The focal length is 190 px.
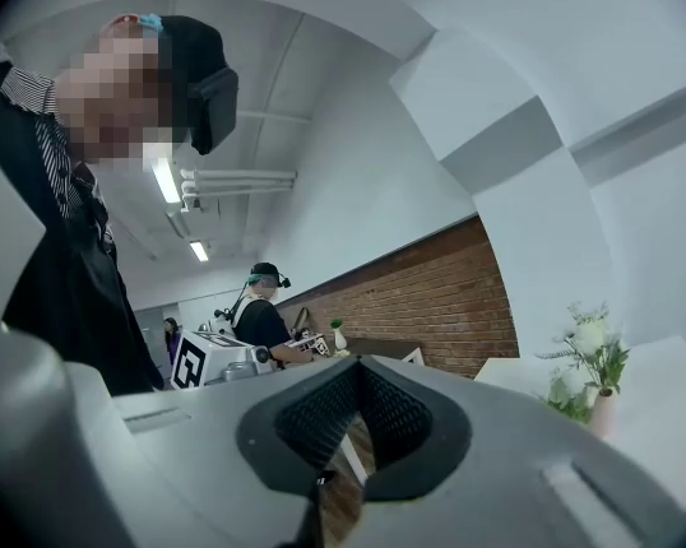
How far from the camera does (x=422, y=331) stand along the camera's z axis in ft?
3.974

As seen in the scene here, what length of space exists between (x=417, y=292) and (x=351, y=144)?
3.714ft

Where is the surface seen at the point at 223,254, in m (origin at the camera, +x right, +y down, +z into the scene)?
(-2.814, -0.443, 4.213)

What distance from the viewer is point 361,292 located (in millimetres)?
1689

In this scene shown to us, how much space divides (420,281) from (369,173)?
29.95 inches

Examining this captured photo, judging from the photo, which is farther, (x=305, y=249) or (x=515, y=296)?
(x=305, y=249)

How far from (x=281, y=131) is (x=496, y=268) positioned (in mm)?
2221

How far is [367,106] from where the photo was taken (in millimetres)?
1001

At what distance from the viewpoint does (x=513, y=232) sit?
0.530 m

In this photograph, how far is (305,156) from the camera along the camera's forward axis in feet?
5.898

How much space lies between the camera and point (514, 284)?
22.11 inches

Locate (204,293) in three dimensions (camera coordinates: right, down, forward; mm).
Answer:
(-3179, 470, 3989)

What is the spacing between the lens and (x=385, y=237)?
1.137 meters

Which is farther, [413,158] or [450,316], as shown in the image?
[450,316]

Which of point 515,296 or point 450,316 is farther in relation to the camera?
point 450,316

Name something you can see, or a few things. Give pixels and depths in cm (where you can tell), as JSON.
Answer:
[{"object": "brick wall", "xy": [429, 303], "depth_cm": 112.8}, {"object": "small pale vase", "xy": [603, 413]}, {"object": "white table", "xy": [652, 400]}]

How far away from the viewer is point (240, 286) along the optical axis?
435.6cm

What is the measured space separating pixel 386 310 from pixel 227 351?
1.387 m
